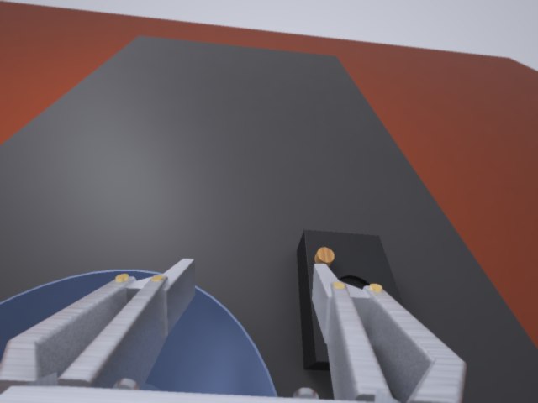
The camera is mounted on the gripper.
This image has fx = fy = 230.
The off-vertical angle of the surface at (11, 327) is 31°.
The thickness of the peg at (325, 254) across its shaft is 1.4 cm.
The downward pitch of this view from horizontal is 48°.
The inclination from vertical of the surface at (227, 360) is 39°.
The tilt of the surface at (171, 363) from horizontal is 41°.
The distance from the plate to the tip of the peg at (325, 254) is 0.9 cm.
